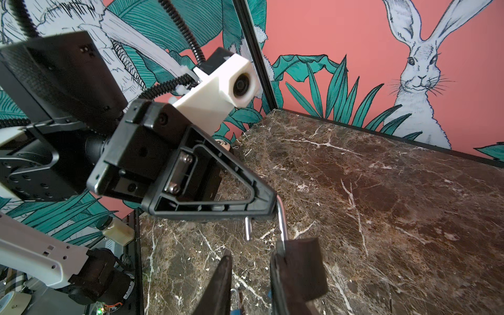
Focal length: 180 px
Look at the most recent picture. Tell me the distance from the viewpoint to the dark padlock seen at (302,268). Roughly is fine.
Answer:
9 cm.
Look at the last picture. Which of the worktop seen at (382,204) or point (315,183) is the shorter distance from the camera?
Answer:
The worktop seen at (382,204).
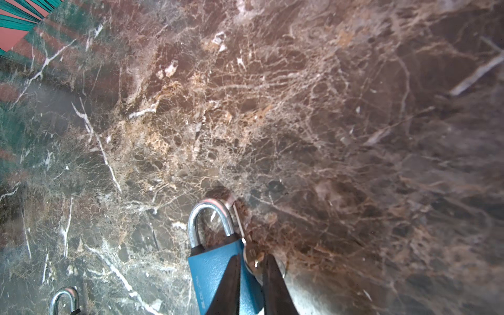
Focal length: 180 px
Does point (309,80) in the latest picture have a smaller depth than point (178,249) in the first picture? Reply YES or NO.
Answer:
YES.
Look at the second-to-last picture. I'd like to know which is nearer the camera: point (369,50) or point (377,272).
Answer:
Point (377,272).
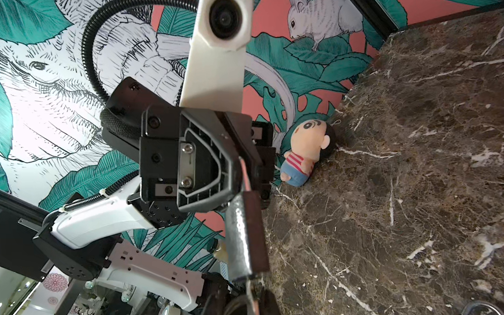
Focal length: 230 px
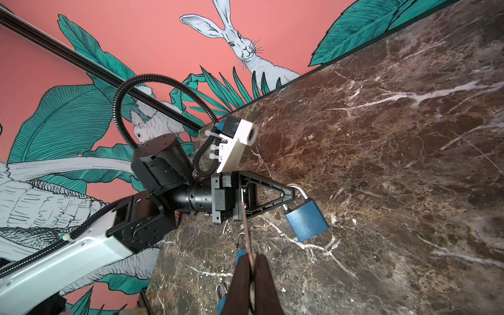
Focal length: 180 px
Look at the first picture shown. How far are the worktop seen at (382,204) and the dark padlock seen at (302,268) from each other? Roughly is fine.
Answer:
36 cm.
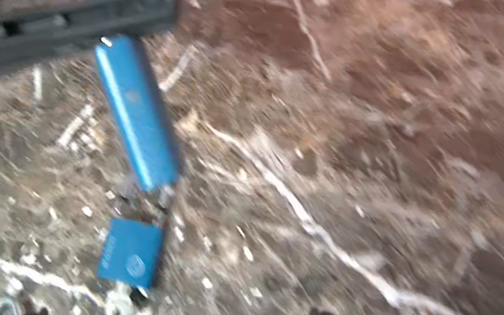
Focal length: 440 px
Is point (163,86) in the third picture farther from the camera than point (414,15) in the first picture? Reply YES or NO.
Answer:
YES.
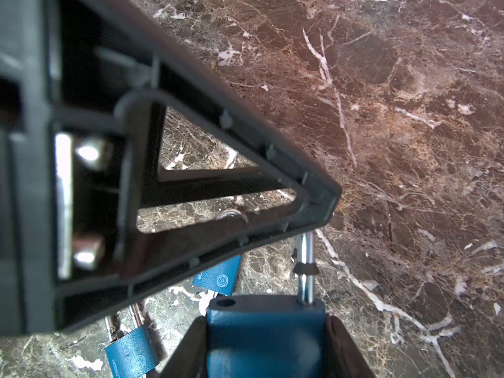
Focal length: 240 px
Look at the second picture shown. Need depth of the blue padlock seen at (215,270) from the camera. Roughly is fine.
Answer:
11 cm.
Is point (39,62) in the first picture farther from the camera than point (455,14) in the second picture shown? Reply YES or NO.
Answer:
YES.
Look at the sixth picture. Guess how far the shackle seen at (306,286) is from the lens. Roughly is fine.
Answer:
9 cm.
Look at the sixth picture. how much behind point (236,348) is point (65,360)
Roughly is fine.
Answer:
15 cm.
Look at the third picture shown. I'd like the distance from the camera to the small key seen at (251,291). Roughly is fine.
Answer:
8 cm.
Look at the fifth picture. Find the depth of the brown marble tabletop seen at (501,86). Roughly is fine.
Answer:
27 cm.
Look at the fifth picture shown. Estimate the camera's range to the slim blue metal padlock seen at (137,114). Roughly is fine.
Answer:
12 cm.
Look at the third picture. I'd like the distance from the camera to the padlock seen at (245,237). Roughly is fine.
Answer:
8 cm.
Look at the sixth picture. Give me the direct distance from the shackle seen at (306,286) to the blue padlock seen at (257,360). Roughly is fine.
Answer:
3 cm.
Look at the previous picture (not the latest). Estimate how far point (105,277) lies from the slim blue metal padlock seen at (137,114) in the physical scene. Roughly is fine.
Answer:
20 cm.
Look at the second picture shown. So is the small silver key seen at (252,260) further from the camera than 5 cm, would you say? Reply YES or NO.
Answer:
YES.
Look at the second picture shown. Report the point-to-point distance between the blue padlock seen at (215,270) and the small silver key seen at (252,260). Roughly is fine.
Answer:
2 cm.
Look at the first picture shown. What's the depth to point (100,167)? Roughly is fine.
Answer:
11 cm.
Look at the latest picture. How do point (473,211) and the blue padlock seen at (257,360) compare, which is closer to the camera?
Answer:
The blue padlock seen at (257,360).
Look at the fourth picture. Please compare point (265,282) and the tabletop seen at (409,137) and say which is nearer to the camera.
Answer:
Point (265,282).
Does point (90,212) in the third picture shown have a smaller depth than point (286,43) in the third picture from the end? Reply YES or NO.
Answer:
YES.
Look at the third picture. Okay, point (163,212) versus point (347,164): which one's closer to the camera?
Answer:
Point (163,212).
